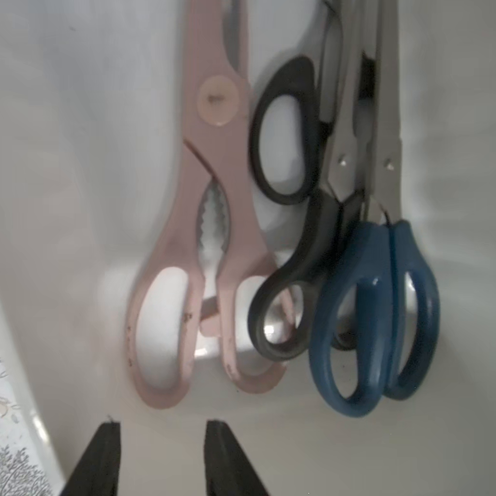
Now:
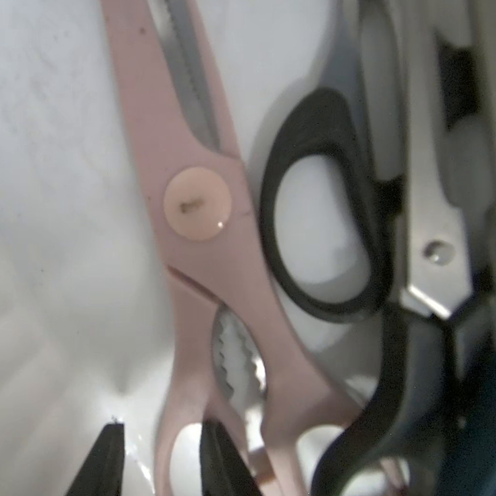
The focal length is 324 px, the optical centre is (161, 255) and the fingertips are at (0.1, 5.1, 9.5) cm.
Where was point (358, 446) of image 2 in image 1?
[281, 275]
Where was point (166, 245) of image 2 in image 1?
[187, 125]
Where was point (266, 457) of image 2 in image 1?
[216, 299]
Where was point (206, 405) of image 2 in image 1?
[183, 255]
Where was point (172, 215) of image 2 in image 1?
[201, 102]
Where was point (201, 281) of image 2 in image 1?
[205, 156]
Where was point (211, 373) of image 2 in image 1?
[193, 230]
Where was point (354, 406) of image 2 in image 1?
[276, 267]
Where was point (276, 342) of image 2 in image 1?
[243, 207]
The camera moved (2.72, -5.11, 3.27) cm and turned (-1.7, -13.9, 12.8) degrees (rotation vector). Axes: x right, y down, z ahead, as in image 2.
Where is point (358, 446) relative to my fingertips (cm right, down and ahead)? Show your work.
Match in image 1: (281, 275)
Lens distortion: small
With the camera's turn undone = (281, 275) rotated by (1.7, 13.9, -12.8) degrees = (381, 227)
Parallax in y = 227 - 446 = -219 px
Pixels from centre = 227 - 255 = -28 px
Depth = (focal length * move down - pixels from centre * move ahead) / parallax = (324 * (-5.11) - (-28) * 3.27) / (-219) = (-1655.64 - (-91.56)) / (-219) = -1564.08 / (-219) = 7.1 cm
Right of the camera: about 4.4 cm
Down from the camera: about 4.0 cm
Offset = (right, down, depth) - fingertips = (4.4, 4.0, 7.1) - (0.1, 5.1, 9.5) = (4.3, -1.1, -2.4) cm
Is that point where the fingertips would close? no
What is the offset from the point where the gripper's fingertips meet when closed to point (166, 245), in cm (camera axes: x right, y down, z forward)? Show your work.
Match in image 1: (187, 125)
Lens distortion: small
With the camera's turn undone = (187, 125) rotated by (1.7, 13.9, -12.8) degrees = (236, 97)
Parallax in y = 97 - 245 = -148 px
Pixels from centre = 97 - 255 = -158 px
Depth = (focal length * move down - pixels from centre * move ahead) / parallax = (324 * (-5.11) - (-158) * 3.27) / (-148) = (-1655.64 - (-516.66)) / (-148) = -1138.98 / (-148) = 7.7 cm
Right of the camera = (x - centre x) * depth / focal length = (166 - 161) * 7.7 / 324 = 0.1 cm
Down from the camera = (y - centre y) * depth / focal length = (245 - 255) * 7.7 / 324 = -0.2 cm
Offset = (right, down, depth) - fingertips = (0.1, -0.2, 7.7) - (0.1, 5.1, 9.5) = (0.0, -5.3, -1.8) cm
Is that point where the fingertips would close? no
